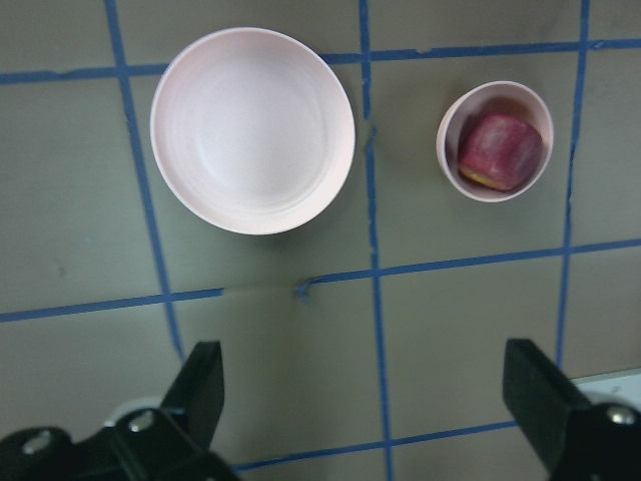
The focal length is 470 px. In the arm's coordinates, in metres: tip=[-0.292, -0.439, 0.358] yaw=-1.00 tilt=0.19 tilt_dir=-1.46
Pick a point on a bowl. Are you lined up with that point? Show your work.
Bowl: at (515, 99)
Where the gripper would land: (289, 181)
Error right in the picture ≈ 0.238 m
Error up in the picture ≈ 0.078 m
Picture right, in the arm's axes = (cos(yaw), sin(yaw)) = (cos(-1.00), sin(-1.00)) = (0.540, -0.841)
Picture up, in the arm's axes = (-sin(yaw), cos(yaw)) = (0.841, 0.540)
Move = error right × picture right + error up × picture up = 0.238 × (0.540, -0.841) + 0.078 × (0.841, 0.540) = (0.194, -0.158) m
New position = tip + move = (-0.292, -0.439) + (0.194, -0.158) = (-0.098, -0.597) m
Length of the move = √(0.194² + (-0.158)²) = 0.250 m
Lined up (within 0.02 m)? 0.250 ≥ 0.02, so no
